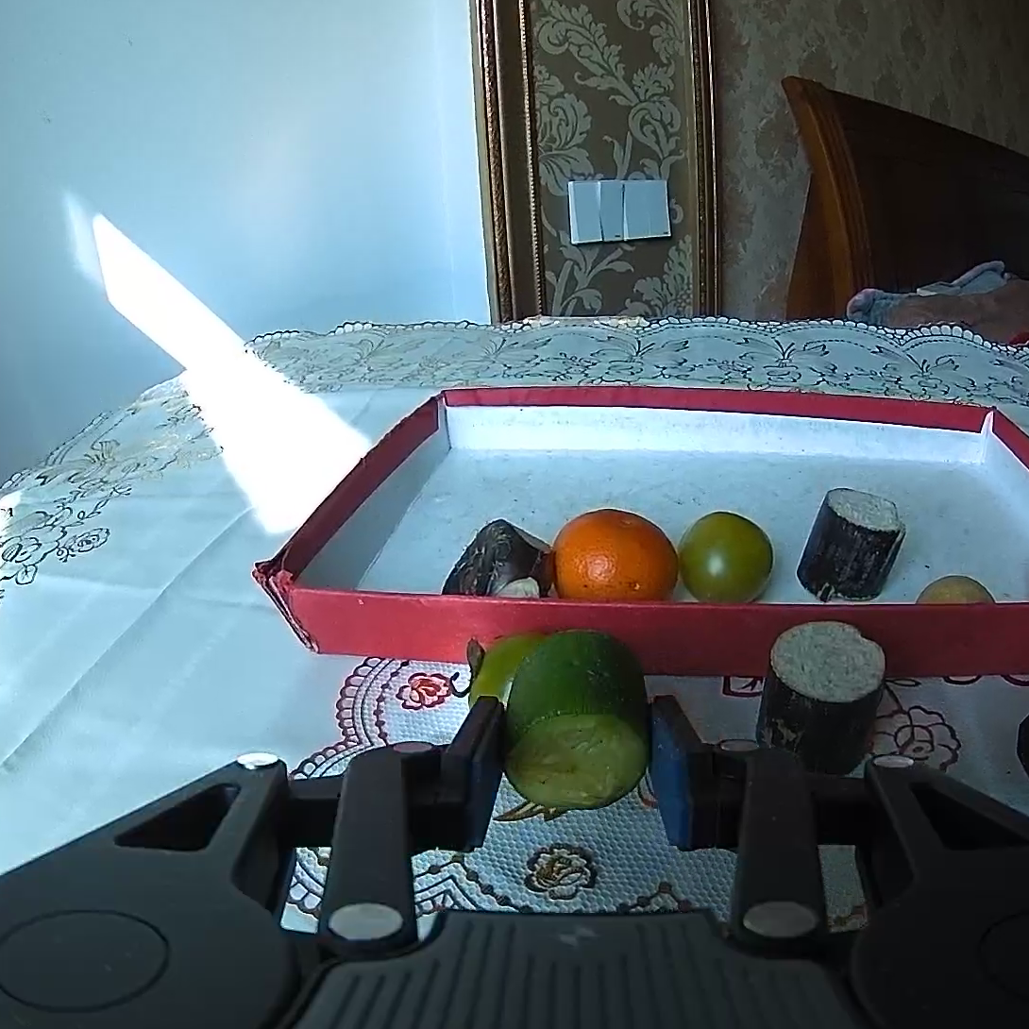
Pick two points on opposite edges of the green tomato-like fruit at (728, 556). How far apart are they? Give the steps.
True size ≈ 3.3 cm
Edges: (679, 556), (772, 556)
Apparent size = 772 - 679 = 93 px
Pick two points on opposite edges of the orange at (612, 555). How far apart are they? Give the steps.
True size ≈ 4.0 cm
Edges: (554, 555), (675, 555)
Apparent size = 675 - 554 = 121 px
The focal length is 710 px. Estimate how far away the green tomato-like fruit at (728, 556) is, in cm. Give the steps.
Distance = focal length * true size / apparent size = 710 * 3.3 / 93 = 25.2 cm
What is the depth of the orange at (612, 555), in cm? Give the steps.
Distance = focal length * true size / apparent size = 710 * 4.0 / 121 = 23.5 cm
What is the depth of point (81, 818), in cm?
16.5
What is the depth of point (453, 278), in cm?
87.9
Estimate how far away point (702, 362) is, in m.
0.53
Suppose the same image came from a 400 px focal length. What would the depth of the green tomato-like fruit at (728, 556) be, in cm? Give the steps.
Distance = focal length * true size / apparent size = 400 * 3.3 / 93 = 14.2 cm
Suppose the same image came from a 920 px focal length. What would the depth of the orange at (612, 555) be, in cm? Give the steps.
Distance = focal length * true size / apparent size = 920 * 4.0 / 121 = 30.4 cm
